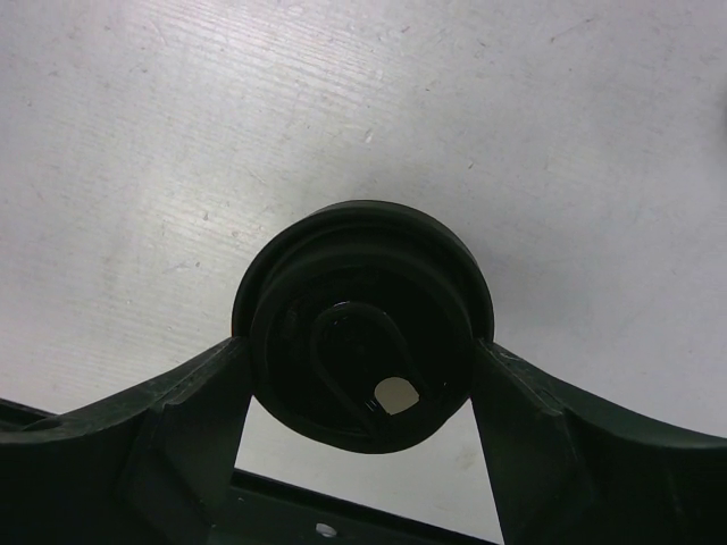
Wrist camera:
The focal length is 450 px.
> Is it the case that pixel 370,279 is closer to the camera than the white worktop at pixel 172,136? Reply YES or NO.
YES.
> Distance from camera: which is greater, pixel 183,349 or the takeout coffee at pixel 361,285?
Pixel 183,349.
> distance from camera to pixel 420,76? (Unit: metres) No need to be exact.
0.22 m.
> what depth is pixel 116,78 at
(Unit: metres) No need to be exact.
0.22 m.
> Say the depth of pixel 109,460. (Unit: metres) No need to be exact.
0.07 m.
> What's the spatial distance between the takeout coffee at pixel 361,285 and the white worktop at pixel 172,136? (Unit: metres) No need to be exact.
0.15 m.
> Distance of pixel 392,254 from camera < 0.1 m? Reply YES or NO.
NO.
